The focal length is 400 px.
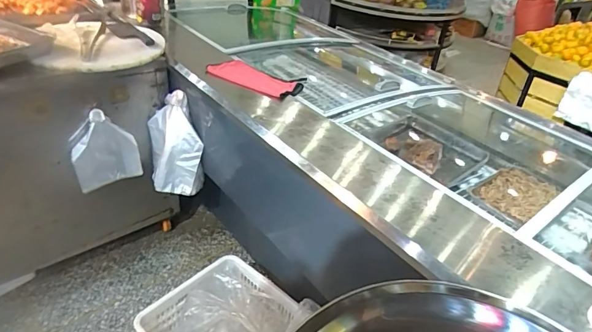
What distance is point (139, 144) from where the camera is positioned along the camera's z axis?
147.7 centimetres

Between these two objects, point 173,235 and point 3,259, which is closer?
point 3,259

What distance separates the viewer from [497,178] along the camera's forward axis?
1.370 m

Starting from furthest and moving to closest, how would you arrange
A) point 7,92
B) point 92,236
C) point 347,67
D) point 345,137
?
point 347,67 → point 92,236 → point 7,92 → point 345,137

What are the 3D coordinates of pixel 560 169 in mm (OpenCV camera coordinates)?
(1171, 18, 1691)

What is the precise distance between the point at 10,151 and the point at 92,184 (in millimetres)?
239

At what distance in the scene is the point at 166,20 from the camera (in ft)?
6.078

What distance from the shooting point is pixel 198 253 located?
5.858ft

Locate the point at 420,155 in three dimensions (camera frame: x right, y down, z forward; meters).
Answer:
(0.443, -0.036, 1.391)

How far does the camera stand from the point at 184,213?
2003 mm

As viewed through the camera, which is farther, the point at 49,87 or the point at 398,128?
the point at 398,128

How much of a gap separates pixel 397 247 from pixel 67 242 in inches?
48.78

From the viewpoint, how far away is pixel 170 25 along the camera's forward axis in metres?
1.838

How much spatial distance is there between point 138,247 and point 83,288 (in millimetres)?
257

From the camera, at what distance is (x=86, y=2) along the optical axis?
6.102 feet

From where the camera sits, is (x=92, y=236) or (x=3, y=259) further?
(x=92, y=236)

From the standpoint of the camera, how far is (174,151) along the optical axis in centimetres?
139.6

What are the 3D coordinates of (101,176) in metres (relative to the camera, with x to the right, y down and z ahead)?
(-0.645, 0.033, 1.391)

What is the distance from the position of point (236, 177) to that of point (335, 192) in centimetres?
67.8

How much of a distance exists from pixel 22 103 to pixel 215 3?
1212 millimetres

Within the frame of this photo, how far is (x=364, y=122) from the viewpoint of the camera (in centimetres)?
180.1

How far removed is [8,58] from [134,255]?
0.872 metres

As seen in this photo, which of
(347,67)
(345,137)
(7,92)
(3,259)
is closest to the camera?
(345,137)
